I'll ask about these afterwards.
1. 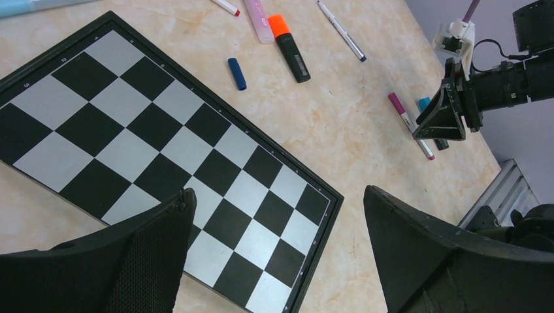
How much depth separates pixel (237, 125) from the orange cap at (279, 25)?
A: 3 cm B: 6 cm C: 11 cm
C: 11 cm
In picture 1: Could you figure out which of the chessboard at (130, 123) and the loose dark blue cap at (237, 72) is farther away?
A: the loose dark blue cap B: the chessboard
A: the loose dark blue cap
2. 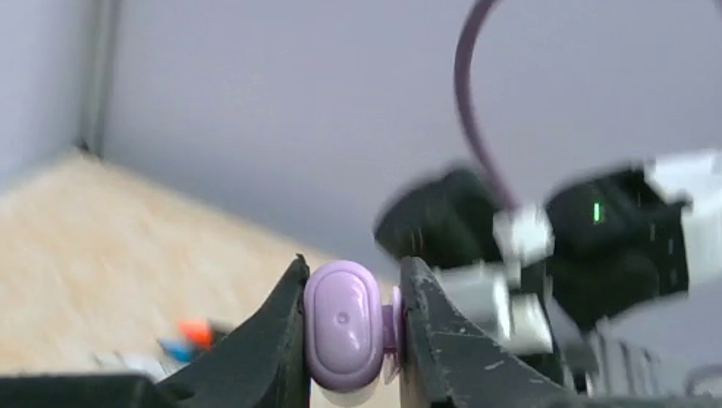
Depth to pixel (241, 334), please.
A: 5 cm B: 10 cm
B: 10 cm
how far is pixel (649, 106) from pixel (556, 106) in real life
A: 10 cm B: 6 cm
A: 10 cm
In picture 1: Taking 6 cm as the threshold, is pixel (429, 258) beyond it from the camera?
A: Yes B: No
A: Yes
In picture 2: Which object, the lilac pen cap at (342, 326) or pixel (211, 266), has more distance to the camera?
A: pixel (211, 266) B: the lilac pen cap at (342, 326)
A: pixel (211, 266)
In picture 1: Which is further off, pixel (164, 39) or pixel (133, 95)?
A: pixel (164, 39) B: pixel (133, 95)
A: pixel (164, 39)
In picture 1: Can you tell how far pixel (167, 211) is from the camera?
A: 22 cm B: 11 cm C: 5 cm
B: 11 cm
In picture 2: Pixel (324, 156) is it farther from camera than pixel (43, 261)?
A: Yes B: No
A: Yes
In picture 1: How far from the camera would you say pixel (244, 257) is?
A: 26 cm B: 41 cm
A: 26 cm
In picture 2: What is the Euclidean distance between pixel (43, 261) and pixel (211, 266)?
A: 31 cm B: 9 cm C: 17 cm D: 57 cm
C: 17 cm
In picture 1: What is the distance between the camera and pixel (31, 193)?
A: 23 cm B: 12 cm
A: 23 cm
